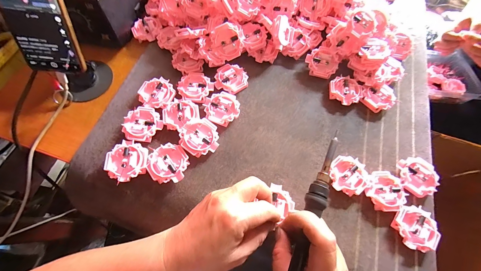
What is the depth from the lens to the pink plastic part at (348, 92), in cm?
35.7
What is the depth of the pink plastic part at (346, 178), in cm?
30.0
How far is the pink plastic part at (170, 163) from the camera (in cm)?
29.1
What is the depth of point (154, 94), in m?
0.329
